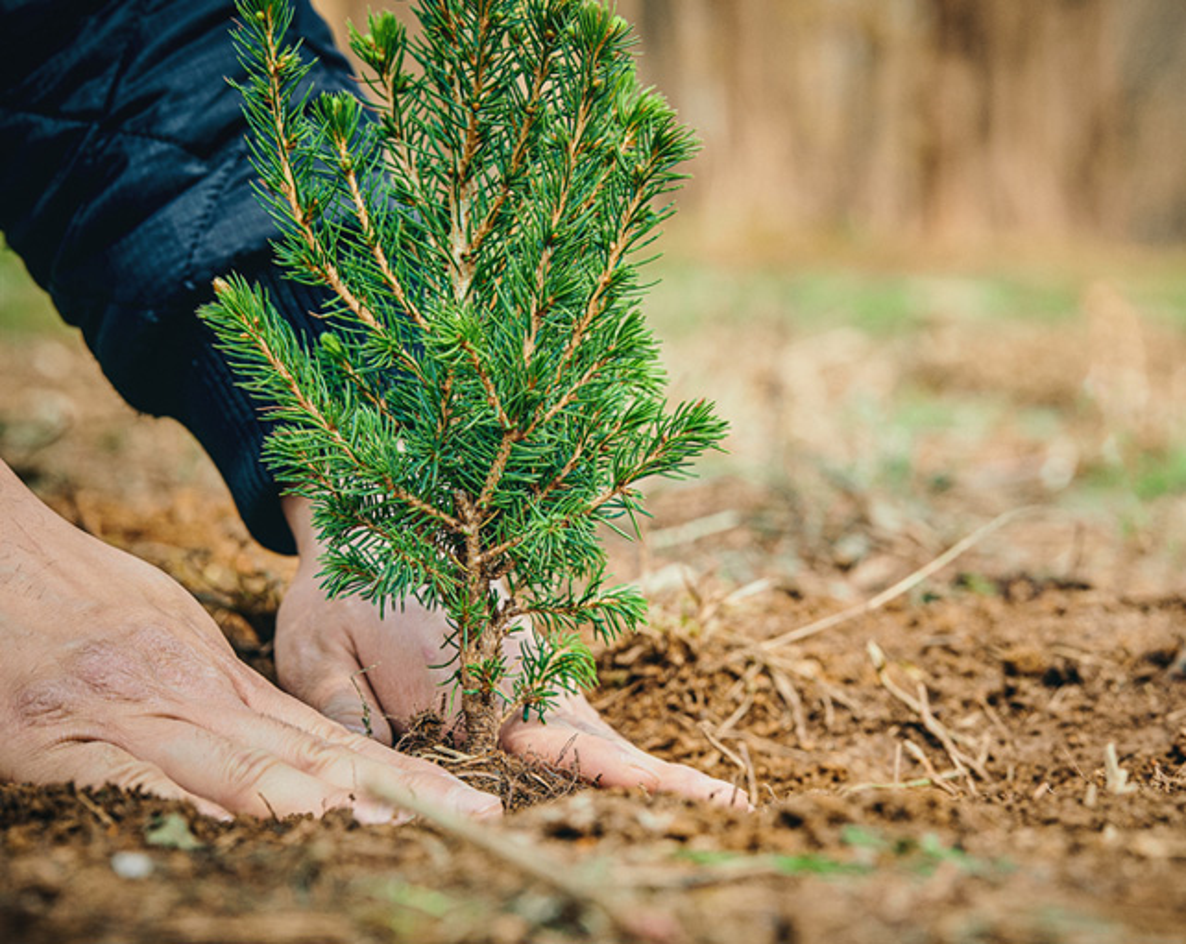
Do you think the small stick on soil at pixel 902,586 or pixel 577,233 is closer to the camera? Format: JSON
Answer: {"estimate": "pixel 577,233"}
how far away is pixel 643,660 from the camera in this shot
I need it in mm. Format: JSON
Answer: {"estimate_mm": 455}
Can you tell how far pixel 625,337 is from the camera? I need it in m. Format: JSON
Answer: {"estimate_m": 0.33}
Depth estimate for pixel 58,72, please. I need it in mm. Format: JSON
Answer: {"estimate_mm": 439}
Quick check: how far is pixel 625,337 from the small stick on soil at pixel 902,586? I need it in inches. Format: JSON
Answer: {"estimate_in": 9}
